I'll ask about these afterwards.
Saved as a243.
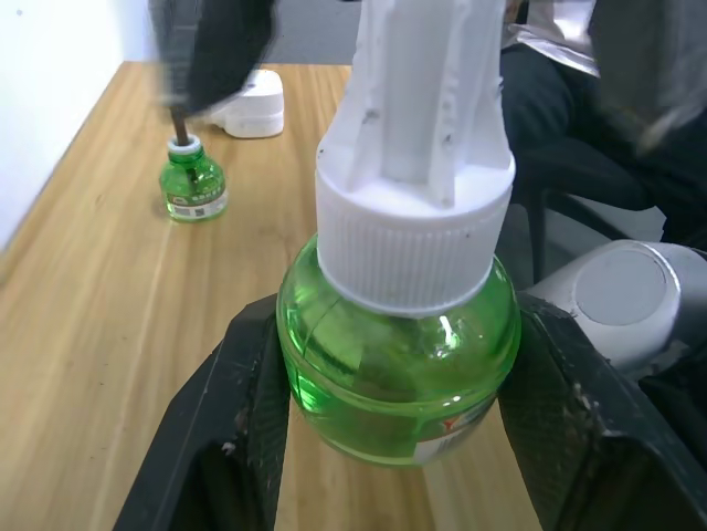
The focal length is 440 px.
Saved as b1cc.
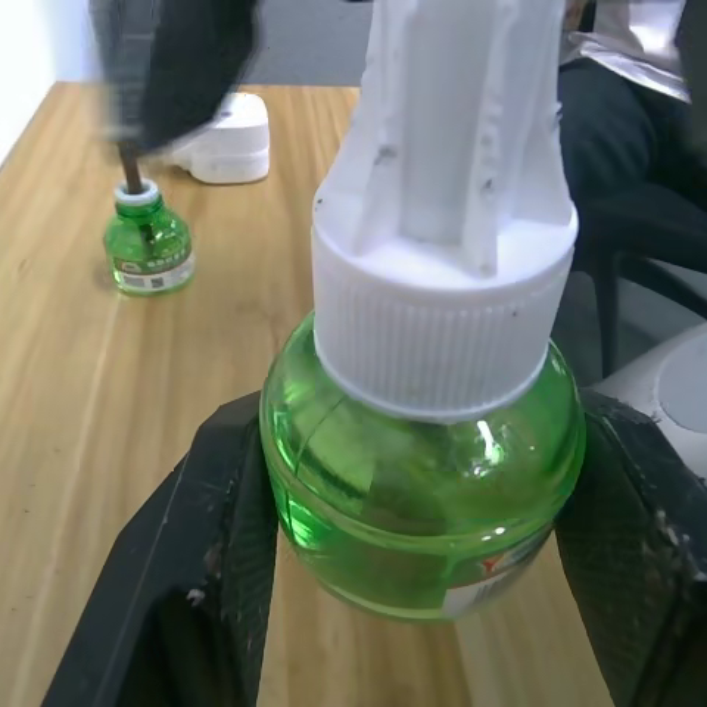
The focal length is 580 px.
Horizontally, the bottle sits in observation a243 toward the left.
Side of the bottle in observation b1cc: left.
